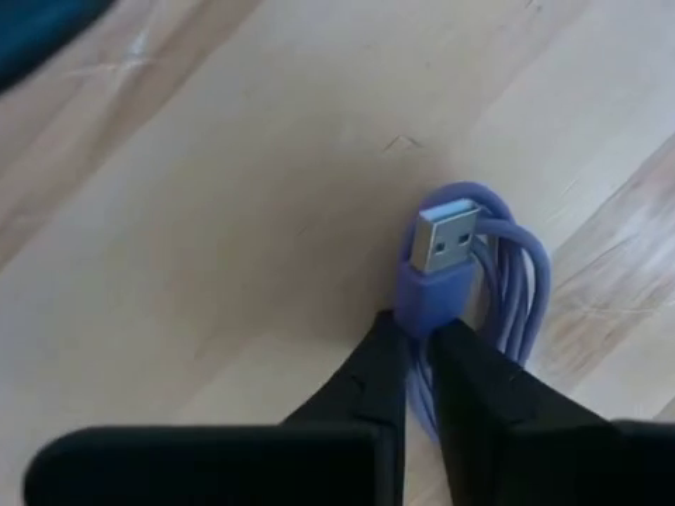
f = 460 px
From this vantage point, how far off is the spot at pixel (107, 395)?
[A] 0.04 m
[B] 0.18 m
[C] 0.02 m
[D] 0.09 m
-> [D]
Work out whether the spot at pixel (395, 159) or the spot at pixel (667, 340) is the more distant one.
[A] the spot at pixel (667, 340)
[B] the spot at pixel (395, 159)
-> [A]
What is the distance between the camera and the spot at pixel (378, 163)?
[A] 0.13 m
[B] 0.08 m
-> [B]
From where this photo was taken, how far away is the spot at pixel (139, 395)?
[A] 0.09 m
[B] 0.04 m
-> [A]
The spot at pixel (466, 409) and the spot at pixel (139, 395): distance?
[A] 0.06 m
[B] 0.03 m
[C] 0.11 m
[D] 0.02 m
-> [A]
